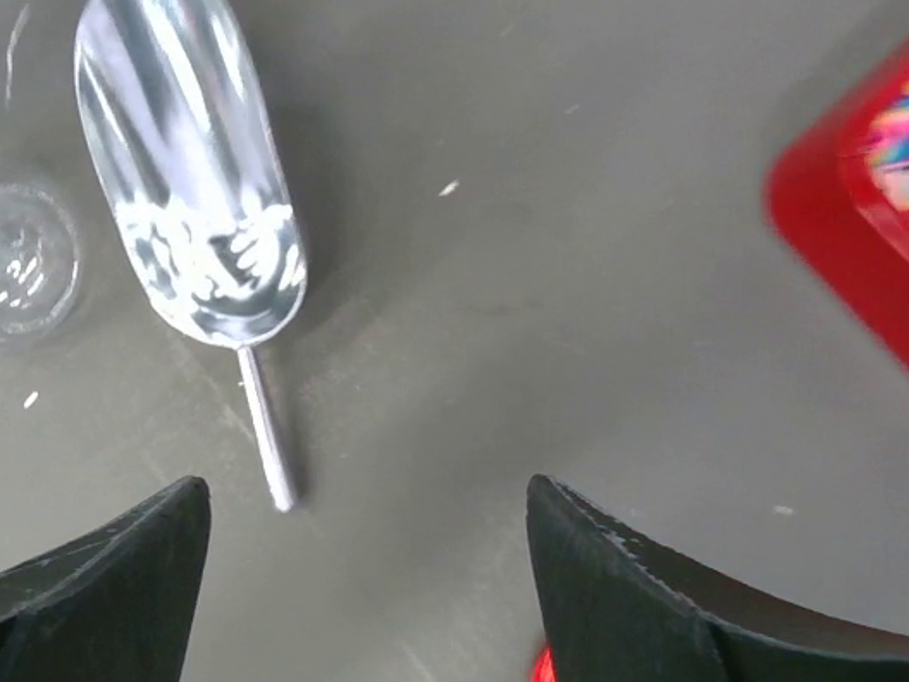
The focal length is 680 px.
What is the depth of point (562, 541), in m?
0.119
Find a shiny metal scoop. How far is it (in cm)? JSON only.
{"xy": [171, 104], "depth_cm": 20.2}
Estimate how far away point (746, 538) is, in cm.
24.4
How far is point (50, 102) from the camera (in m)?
0.262
